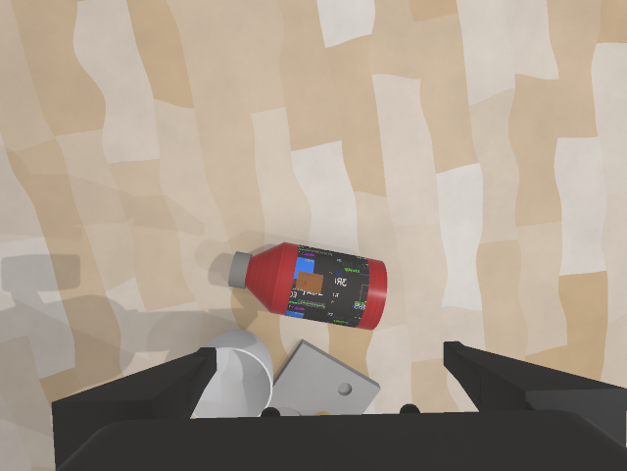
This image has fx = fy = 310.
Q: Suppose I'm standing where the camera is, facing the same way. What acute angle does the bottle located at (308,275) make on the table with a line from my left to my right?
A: Roughly 12 degrees
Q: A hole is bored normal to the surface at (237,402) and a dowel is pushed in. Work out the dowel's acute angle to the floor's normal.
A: Roughly 80 degrees
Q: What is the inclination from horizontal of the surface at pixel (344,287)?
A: Roughly 20 degrees
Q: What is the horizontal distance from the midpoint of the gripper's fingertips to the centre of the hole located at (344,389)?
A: Roughly 0.132 m
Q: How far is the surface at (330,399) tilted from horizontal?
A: Roughly 0 degrees
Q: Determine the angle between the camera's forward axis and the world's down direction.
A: Roughly 9 degrees
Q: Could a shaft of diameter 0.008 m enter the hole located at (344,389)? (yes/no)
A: Yes
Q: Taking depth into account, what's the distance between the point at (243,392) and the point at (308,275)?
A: Roughly 0.142 m
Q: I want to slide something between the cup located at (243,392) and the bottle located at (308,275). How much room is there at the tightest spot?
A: Roughly 0.030 m
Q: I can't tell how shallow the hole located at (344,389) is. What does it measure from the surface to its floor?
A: Roughly 0.005 m
